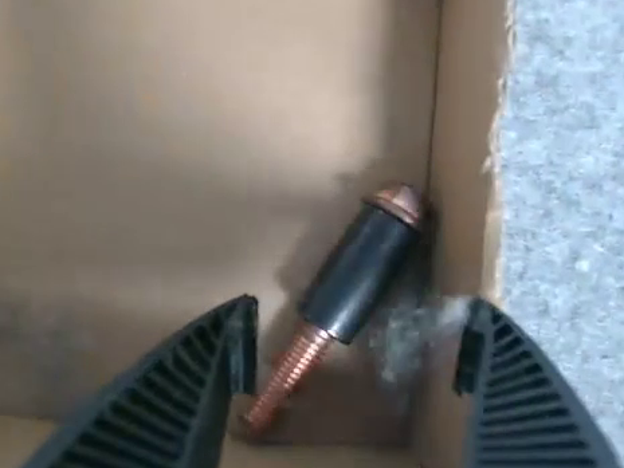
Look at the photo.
distance camera to the spot at pixel 110,437: 8.7 centimetres
the side wall at 463,148 depth (from camera): 14.6 centimetres
the spot at pixel 381,216 depth value: 16.4 centimetres
3D distance between the spot at pixel 413,117 and the side wall at 463,148: 3.6 centimetres
depth to the spot at pixel 413,117: 17.9 centimetres
distance between the spot at pixel 464,142 and the black sleeve at 350,274: 4.5 centimetres
depth reading for the black sleeve at 350,274: 16.2 centimetres
